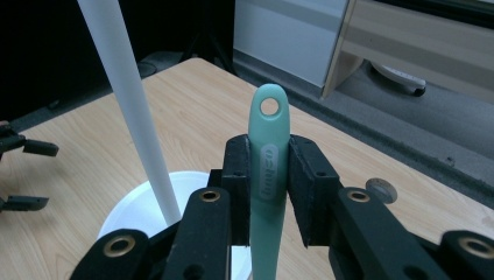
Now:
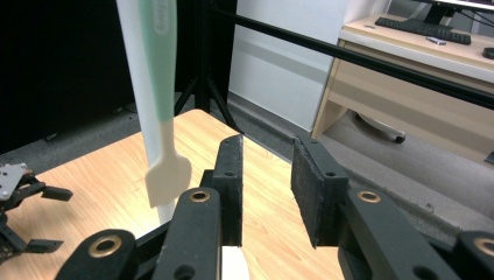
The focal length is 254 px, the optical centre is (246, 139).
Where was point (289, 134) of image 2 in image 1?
[299, 91]
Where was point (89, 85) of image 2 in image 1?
[84, 47]
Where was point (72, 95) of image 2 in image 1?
[69, 58]
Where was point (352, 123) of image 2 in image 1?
[367, 77]
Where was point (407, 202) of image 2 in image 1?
[425, 156]
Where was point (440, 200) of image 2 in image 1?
[462, 153]
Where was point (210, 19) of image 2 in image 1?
out of view
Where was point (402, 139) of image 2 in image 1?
[422, 91]
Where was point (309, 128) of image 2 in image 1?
[320, 84]
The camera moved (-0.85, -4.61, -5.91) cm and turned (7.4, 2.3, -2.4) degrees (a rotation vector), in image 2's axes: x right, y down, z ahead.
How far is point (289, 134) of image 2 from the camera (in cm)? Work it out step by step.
Same point in image 1: (299, 91)
Lens distortion: small
With the camera's turn undone = (299, 91) rotated by (-7.4, -2.3, 2.4) degrees = (289, 127)
Parallax in y = 127 - 134 = -7 px, too small to triangulate
Depth: about 171.3 cm
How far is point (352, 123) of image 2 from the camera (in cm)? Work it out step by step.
Same point in image 1: (367, 77)
Lens distortion: small
With the camera's turn undone = (367, 77) rotated by (-7.4, -2.3, 2.4) degrees = (354, 116)
Parallax in y = 116 - 123 = -7 px, too small to triangulate
Depth: about 188.6 cm
